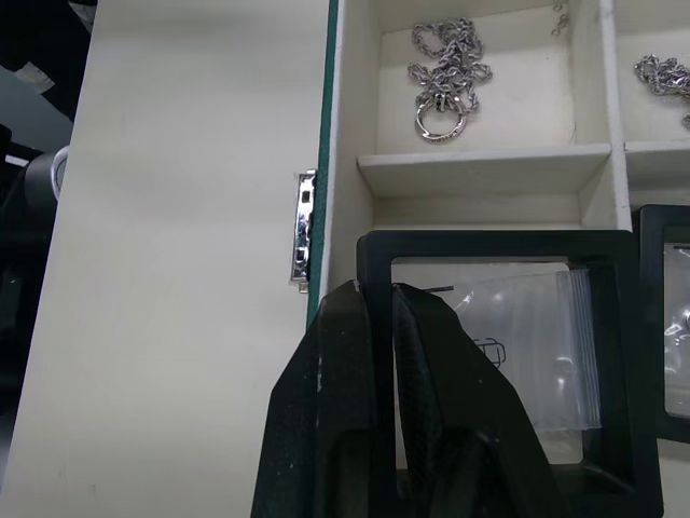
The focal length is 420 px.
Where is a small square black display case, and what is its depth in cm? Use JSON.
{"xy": [662, 223], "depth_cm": 11.8}
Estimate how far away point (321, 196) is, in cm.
11.6
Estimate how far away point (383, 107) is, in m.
0.177
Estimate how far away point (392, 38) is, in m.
0.184
